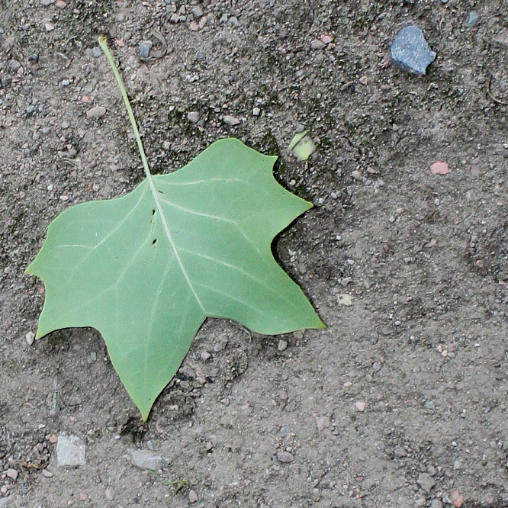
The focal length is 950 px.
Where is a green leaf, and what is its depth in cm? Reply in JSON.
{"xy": [172, 260], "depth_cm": 40.3}
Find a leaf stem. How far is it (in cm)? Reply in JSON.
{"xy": [127, 104], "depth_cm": 42.4}
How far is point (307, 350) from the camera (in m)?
0.41
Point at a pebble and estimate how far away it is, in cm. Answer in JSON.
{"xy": [411, 51], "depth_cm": 41.4}
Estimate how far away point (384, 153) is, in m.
0.41
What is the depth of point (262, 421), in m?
0.41
